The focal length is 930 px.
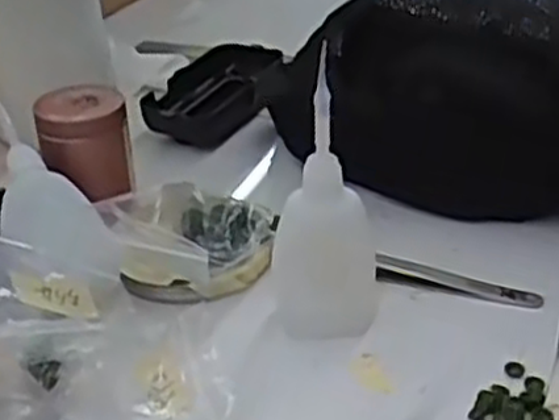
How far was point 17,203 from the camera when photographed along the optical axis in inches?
16.92

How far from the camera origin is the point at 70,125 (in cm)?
45.6

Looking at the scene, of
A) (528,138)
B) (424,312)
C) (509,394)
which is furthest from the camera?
(528,138)

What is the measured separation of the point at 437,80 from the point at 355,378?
0.17 meters

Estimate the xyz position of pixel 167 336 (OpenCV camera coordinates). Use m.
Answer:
(-0.048, 0.055, 0.406)

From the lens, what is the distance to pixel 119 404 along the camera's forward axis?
1.199ft

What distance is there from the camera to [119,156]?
470 mm

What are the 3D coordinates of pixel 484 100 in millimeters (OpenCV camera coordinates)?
(103, -55, 460)

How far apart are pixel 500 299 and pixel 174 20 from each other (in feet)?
1.48

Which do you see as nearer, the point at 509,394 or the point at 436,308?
the point at 509,394

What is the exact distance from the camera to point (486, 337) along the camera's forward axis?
0.40m

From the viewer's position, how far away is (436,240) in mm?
464

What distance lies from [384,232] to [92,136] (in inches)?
5.96

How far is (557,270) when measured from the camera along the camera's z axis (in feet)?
1.42

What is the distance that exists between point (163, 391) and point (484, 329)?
142 mm

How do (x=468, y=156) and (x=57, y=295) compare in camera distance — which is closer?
(x=57, y=295)

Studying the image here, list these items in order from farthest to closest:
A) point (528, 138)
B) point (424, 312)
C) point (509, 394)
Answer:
point (528, 138) > point (424, 312) > point (509, 394)

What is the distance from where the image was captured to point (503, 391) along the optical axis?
365 millimetres

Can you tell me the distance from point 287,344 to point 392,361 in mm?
45

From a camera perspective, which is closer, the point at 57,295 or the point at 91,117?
the point at 57,295

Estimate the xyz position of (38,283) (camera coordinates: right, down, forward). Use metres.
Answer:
(-0.096, 0.029, 0.374)

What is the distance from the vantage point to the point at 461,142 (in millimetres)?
489

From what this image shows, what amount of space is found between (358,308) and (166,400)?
95mm
